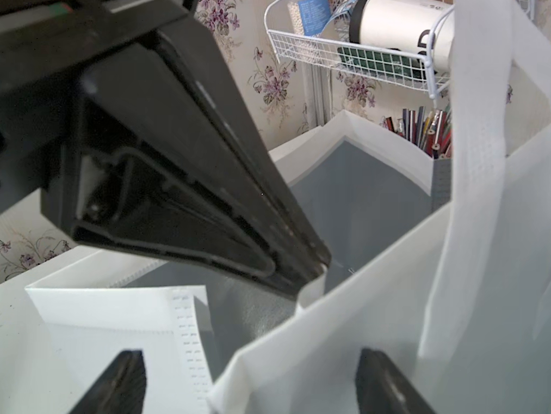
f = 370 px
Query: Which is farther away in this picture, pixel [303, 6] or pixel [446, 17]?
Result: Pixel [303, 6].
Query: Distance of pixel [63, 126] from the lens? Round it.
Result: 8 centimeters.
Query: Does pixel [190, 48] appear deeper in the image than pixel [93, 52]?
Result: Yep.
